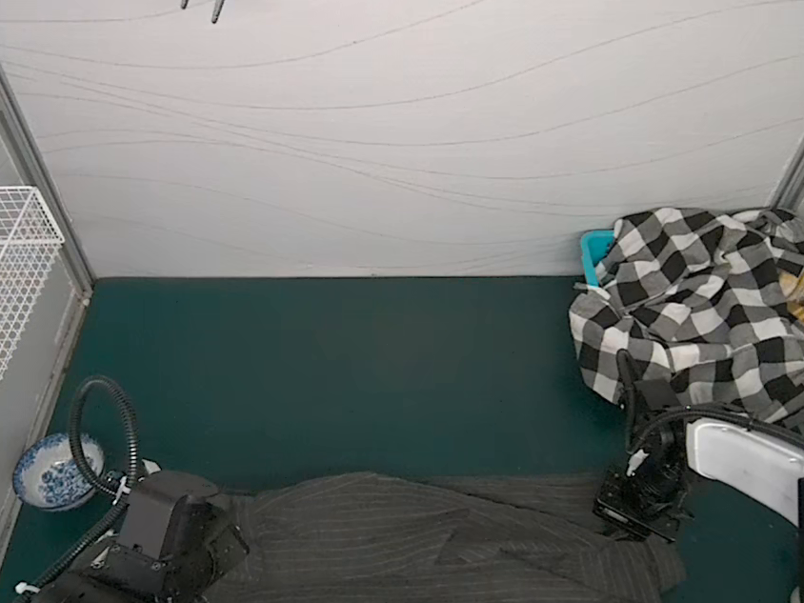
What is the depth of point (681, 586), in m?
0.885
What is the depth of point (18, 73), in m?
0.978
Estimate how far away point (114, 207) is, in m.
1.161
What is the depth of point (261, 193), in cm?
113.7
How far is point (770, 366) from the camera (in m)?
0.992
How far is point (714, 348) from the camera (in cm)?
101.3
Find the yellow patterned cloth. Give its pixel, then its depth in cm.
(793, 287), 108.2 cm
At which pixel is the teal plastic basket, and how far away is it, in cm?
(594, 247), 116.8 cm
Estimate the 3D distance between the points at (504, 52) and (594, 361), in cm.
46.0
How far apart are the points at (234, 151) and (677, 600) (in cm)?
88.6
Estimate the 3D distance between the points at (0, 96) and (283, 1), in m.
0.428
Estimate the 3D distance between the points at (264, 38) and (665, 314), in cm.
70.0
